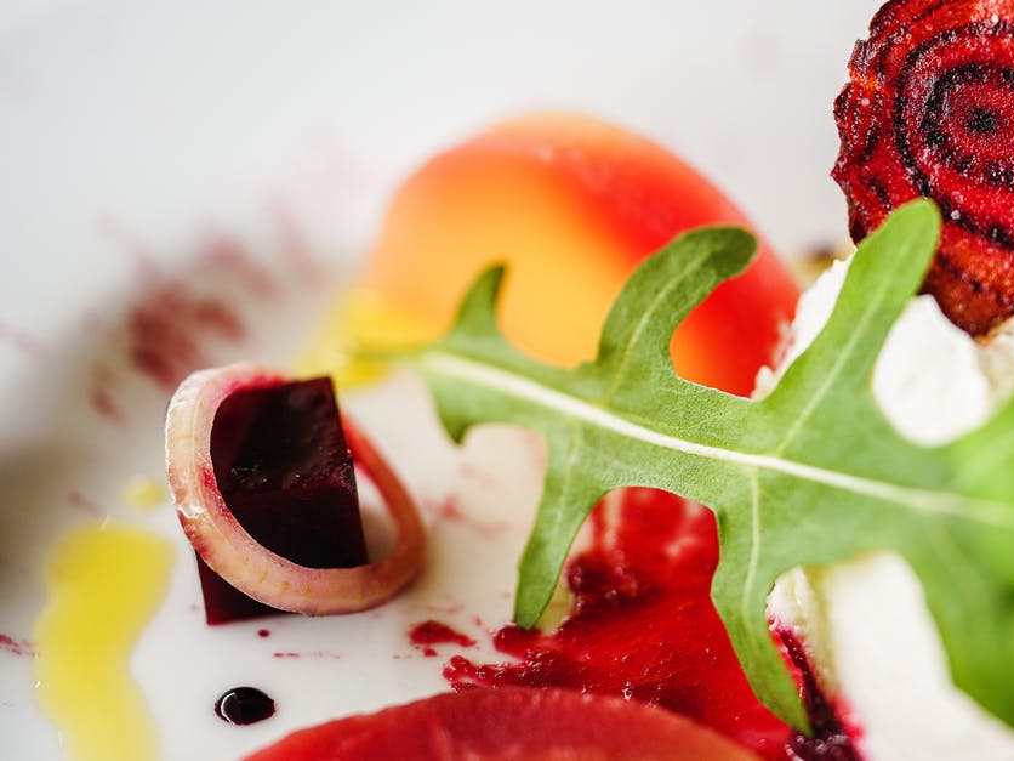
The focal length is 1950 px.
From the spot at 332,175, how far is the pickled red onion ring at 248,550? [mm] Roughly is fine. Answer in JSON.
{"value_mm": 53}
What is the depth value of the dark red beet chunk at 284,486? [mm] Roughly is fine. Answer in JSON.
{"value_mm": 135}
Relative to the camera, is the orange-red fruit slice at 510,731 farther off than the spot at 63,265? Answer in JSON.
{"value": false}
